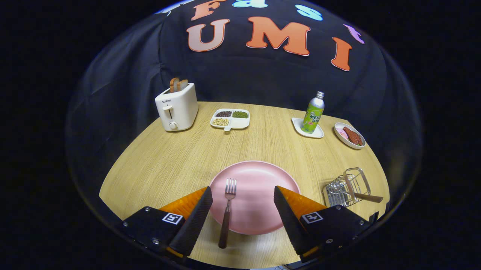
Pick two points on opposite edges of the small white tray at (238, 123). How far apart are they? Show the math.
Physical span ≈ 15.7 cm
Edge pixels: (211, 119), (249, 119)
Span in the image = 249 − 211 = 38 px
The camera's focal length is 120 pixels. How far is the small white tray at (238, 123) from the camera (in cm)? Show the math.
Distance from the camera = focal length × physical span ÷ span in the image = 120 × 15.7 ÷ 38 = 49.6 cm
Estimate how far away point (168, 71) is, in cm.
63.7
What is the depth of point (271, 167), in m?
0.295
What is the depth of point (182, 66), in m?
0.613
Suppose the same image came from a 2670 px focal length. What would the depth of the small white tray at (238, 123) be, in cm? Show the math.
Distance from the camera = focal length × physical span ÷ span in the image = 2670 × 15.7 ÷ 38 = 1103.1 cm
